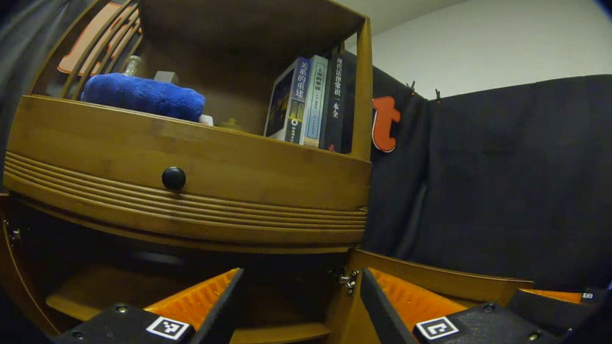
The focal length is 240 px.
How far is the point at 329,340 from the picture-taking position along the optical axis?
0.346 meters

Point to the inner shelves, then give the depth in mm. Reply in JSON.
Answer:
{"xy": [277, 334], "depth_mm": 328}

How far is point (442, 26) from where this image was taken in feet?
4.311

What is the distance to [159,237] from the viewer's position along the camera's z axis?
0.217 meters

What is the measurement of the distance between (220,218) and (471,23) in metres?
2.062

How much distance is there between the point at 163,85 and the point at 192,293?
11.10 inches

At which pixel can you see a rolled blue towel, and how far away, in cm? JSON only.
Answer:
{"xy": [143, 95], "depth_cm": 22.7}

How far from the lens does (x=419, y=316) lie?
80 mm

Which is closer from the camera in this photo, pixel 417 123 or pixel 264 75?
pixel 264 75

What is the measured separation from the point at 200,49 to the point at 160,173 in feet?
1.854

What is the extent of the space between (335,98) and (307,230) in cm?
30.1

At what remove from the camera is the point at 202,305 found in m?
0.091

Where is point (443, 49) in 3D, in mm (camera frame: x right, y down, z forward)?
(1007, -992, 1281)

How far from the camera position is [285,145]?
28.3 centimetres

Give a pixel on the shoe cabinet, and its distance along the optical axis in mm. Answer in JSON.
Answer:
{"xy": [188, 180], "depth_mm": 229}

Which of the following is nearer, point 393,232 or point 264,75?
point 264,75

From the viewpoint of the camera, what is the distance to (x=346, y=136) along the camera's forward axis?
0.444 meters

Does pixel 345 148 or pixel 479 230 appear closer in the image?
pixel 345 148

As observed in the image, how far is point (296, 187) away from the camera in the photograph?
28.5cm

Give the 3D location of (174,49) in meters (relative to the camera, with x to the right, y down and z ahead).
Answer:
(-0.393, -0.408, 0.530)
